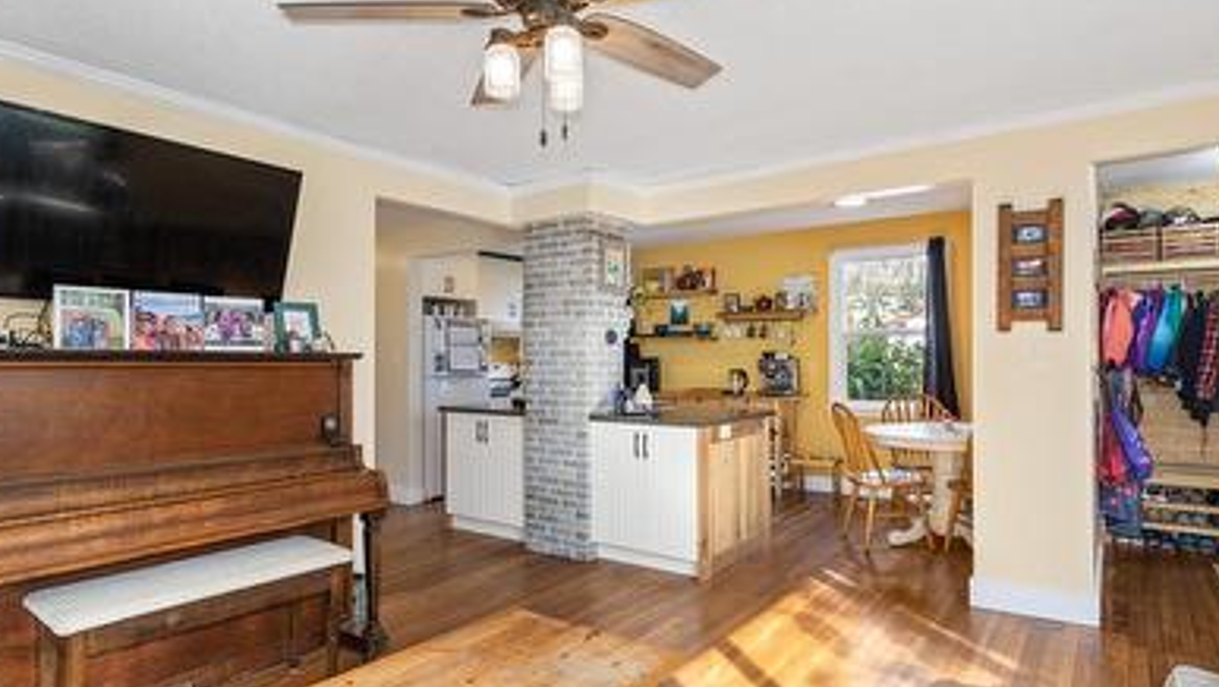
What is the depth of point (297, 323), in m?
3.051
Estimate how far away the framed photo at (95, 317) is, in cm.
244.3
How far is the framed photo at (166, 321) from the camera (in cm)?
264.3
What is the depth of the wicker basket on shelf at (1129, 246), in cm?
391.8
